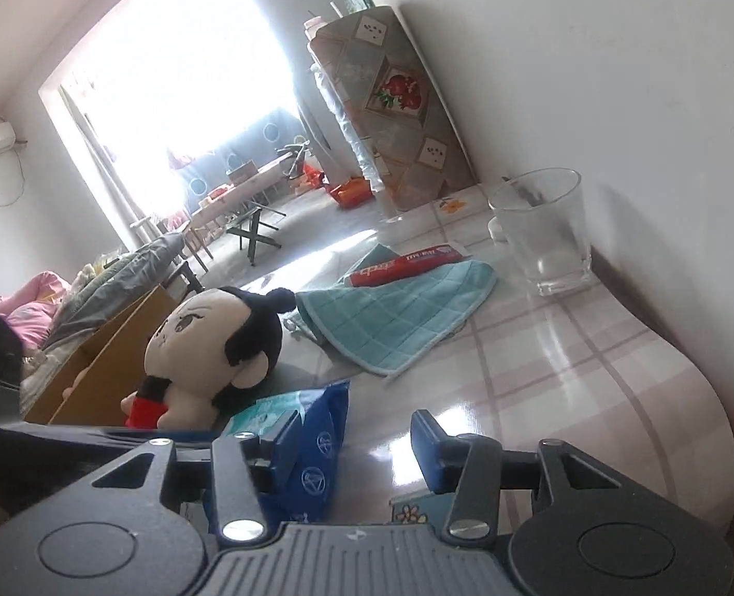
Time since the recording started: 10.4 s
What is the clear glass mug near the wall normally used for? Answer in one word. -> Drinking
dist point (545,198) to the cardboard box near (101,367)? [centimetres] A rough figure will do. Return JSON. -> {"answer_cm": 48}
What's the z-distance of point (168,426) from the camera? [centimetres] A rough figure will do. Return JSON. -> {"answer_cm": 25}
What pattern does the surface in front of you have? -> A plaid pattern
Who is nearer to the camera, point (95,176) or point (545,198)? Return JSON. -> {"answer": "point (545,198)"}
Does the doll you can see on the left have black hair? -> Yes, the doll has black hair.
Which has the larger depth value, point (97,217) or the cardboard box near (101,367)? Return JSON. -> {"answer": "point (97,217)"}
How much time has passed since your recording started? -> 10.4 seconds
